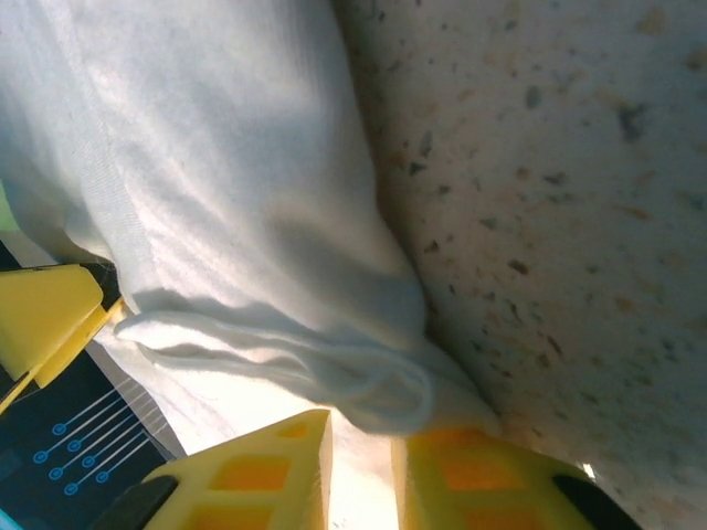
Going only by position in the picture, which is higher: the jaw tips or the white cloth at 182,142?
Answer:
The white cloth at 182,142
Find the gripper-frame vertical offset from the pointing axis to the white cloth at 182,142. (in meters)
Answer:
Up by 0.057 meters
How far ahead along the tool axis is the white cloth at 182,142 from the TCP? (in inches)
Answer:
0.8 inches
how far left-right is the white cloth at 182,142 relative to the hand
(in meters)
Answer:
Left by 0.036 meters
